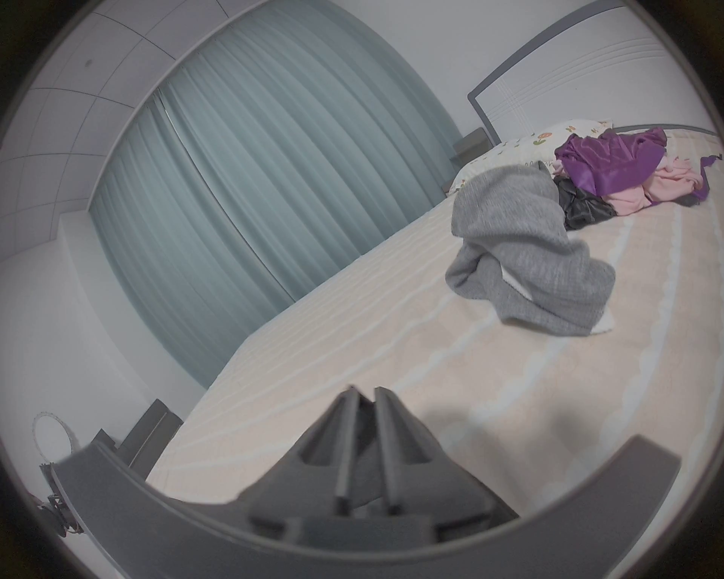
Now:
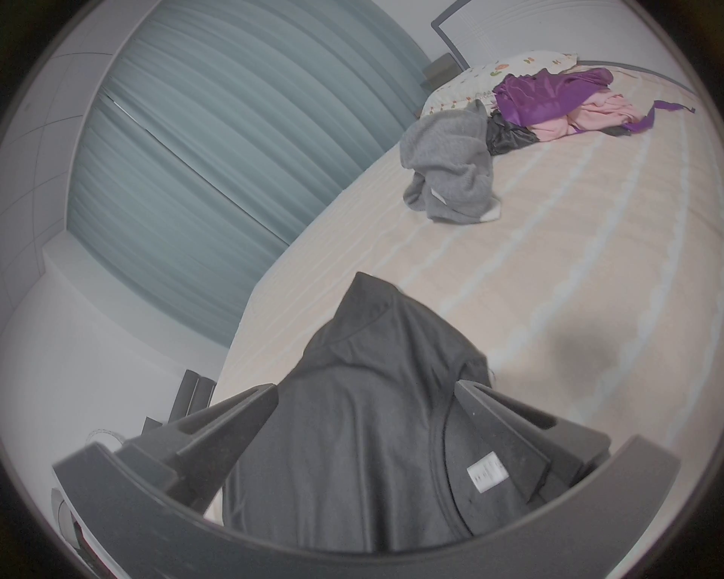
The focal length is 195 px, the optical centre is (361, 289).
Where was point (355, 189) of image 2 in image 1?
[375, 257]
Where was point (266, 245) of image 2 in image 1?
[271, 296]
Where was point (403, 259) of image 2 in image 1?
[452, 384]
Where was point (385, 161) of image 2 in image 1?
[413, 229]
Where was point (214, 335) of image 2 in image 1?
[196, 372]
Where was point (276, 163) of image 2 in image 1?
[298, 215]
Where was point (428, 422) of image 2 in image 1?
out of view
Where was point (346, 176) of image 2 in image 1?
[366, 243]
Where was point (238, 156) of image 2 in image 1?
[263, 200]
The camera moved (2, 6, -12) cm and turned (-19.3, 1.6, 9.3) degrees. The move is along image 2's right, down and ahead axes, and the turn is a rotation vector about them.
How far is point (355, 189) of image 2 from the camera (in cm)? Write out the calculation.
Match in image 1: (375, 257)
Lens distortion: small
Corrected for the turn = (375, 257) rotated by (19.3, -1.6, -9.3) degrees = (359, 181)
Disparity in y = 181 - 189 = -8 px, too small to triangulate
Depth by eye ~ 81.0 cm
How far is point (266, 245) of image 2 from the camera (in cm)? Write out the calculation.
Match in image 1: (271, 296)
Lens distortion: too large to triangulate
Depth by eye ~ 142.5 cm
